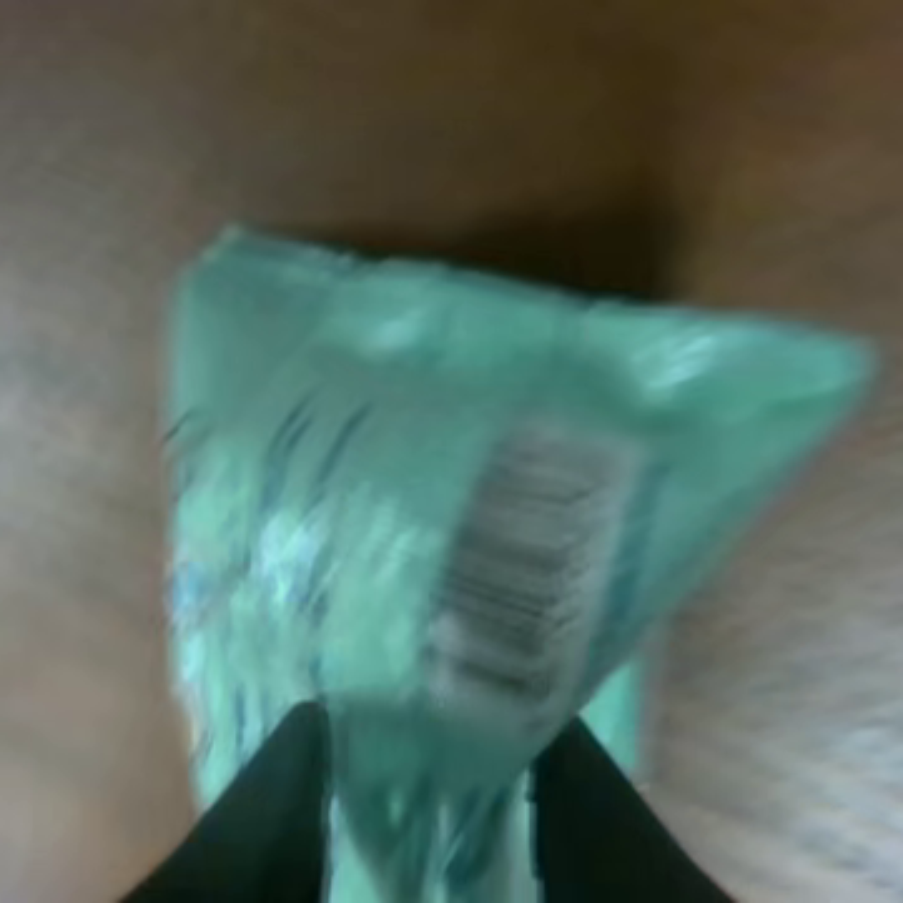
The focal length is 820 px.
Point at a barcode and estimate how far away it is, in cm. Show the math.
Location: (538, 535)
Edge pixels: (486, 712), (566, 433)
Apparent size = √((566 - 486)² + (712 - 433)²) = 290 px
True size ≈ 2.8 cm
Distance = focal length × true size / apparent size = 820 × 2.8 / 290 = 7.9 cm
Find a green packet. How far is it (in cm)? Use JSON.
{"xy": [482, 452], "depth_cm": 8.0}
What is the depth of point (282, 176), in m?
0.108
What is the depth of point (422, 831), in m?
0.078
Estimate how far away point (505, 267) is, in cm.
10.4
